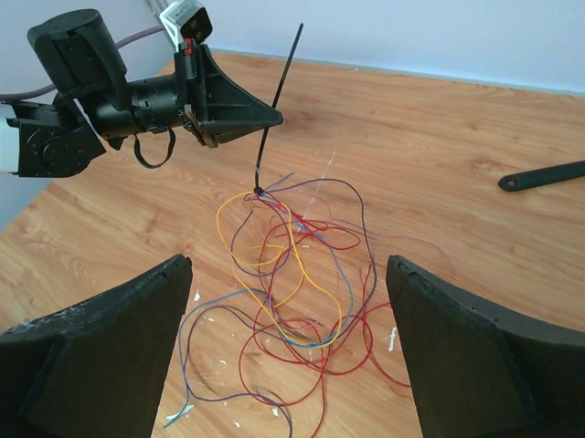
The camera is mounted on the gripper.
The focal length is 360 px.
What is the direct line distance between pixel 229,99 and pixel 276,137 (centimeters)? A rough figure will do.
22
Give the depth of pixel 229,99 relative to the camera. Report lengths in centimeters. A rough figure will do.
39
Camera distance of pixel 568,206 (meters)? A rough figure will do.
0.40
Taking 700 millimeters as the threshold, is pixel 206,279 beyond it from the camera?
No.
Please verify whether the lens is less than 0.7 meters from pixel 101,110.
Yes.
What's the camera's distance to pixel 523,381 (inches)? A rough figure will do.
3
